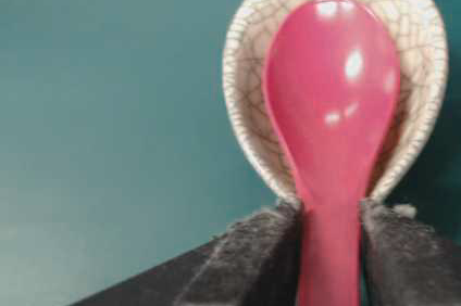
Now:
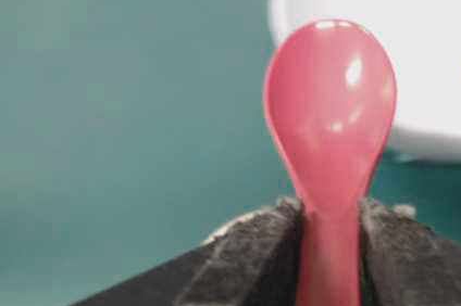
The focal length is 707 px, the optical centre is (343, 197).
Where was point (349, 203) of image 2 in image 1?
moved
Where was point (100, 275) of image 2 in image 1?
[124, 38]
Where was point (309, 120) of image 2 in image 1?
moved
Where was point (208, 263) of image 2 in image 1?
on the gripper
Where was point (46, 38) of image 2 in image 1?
out of view
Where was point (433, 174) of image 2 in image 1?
out of view
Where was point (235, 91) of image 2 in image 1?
out of view
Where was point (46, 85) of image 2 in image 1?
out of view
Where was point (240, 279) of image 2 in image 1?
on the gripper
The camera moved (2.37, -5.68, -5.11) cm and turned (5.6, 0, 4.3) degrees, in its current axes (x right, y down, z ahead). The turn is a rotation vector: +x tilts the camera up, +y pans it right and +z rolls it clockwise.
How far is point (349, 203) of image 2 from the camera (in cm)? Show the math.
In image 1: it moved, so can't triangulate
Depth ≈ 14.6 cm
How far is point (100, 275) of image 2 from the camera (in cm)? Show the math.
In image 1: (124, 38)
Lens distortion: small
Without the rotation = (124, 38) rotated by (-5.6, 0, -4.3) degrees = (119, 126)
Shift in y = 126 − 275 = -149 px
Pixels from centre = 126 − 197 = -71 px
Depth = (focal length × move down − pixels from centre × move ahead) ÷ shift = (707 × (-5.68) − (-71) × (-5.11)) ÷ (-149) = (-4015.76 − 362.81) ÷ (-149) = -4378.57 ÷ (-149) = 29.4 cm
